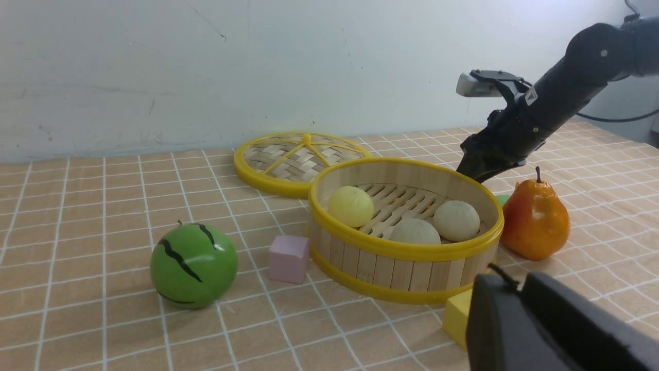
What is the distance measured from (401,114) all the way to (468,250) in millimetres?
510

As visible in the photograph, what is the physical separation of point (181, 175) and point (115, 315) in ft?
0.981

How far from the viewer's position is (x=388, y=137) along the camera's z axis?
3.001 ft

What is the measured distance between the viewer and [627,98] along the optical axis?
1.128 meters

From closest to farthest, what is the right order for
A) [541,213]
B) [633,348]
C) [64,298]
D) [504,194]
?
[633,348] → [64,298] → [541,213] → [504,194]

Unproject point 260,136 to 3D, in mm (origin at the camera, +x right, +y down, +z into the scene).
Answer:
(-125, -96, 813)

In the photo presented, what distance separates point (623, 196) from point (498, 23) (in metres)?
0.395

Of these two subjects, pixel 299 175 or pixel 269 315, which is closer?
pixel 269 315

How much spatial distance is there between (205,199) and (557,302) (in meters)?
0.571

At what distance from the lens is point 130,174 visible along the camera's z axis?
677 millimetres

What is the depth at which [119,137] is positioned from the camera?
0.723 metres

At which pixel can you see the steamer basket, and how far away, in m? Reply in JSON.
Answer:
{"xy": [406, 250], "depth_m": 0.440}

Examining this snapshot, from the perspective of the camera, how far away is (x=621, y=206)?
72.9cm

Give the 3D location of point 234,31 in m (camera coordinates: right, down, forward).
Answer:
(-0.150, -0.245, 0.717)

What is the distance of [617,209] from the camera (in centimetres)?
71.7

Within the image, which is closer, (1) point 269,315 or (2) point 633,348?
(2) point 633,348

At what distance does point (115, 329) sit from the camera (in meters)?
0.406

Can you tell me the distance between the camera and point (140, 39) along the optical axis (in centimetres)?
67.1
